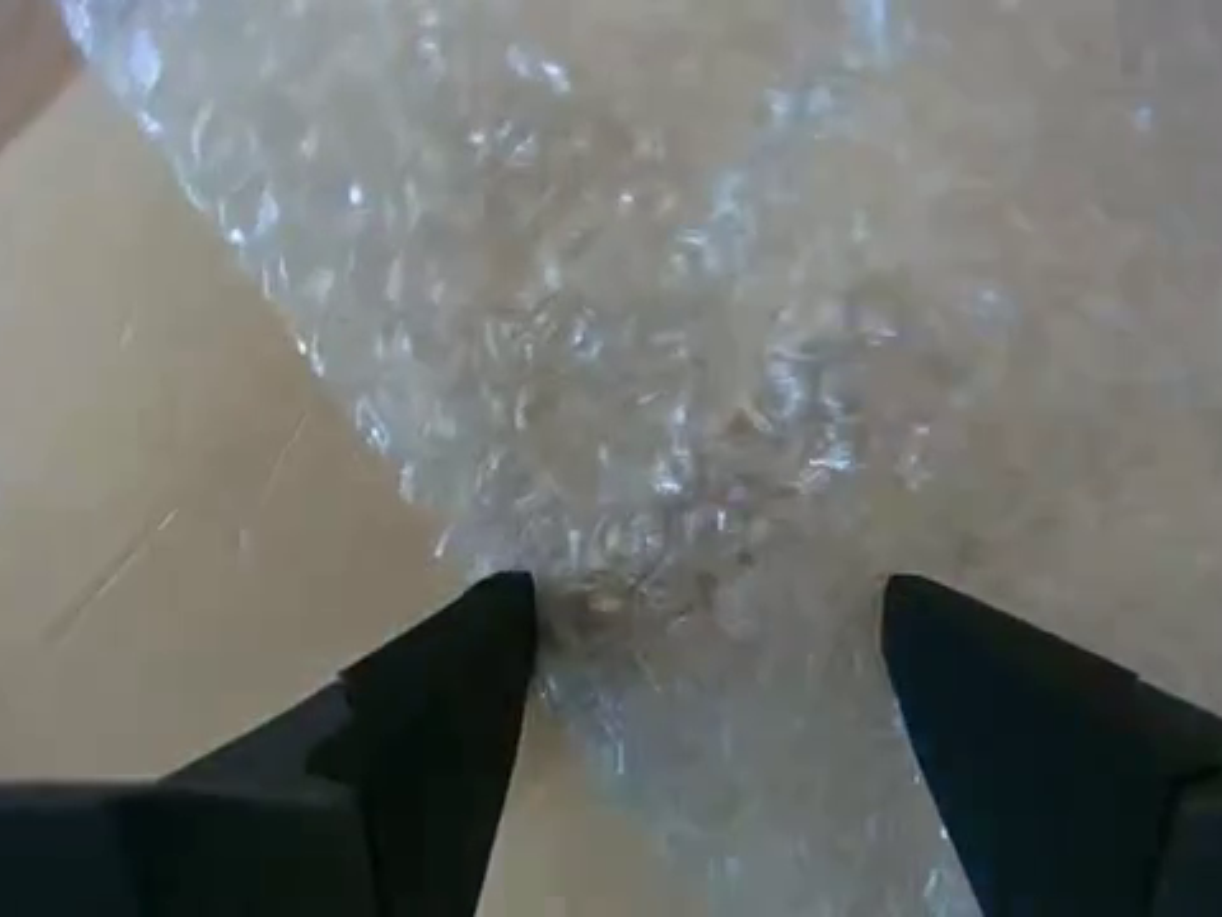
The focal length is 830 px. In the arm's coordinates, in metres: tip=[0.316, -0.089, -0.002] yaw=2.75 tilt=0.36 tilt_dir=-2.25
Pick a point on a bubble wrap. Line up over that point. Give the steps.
Bubble wrap: pixel (805, 296)
Where the gripper would land: (703, 605)
Error right in the image ~ 0.014 m
Error up in the image ~ 0.042 m
Image right, in the arm's axes = (cos(yaw), sin(yaw)) = (cos(2.75), sin(2.75)) = (-0.924, 0.382)
Image up, in the arm's axes = (-sin(yaw), cos(yaw)) = (-0.382, -0.924)
Move = error right * image right + error up * image up = 0.014 * (-0.924, 0.382) + 0.042 * (-0.382, -0.924) = (-0.029, -0.033) m
New position = tip + move = (0.316, -0.089) + (-0.029, -0.033) = (0.287, -0.122) m
Distance to move = sqrt((-0.029)**2 + (-0.033)**2) = 0.044 m
Lined up before moving (within 0.02 m)? 0.044 >= 0.02, so no
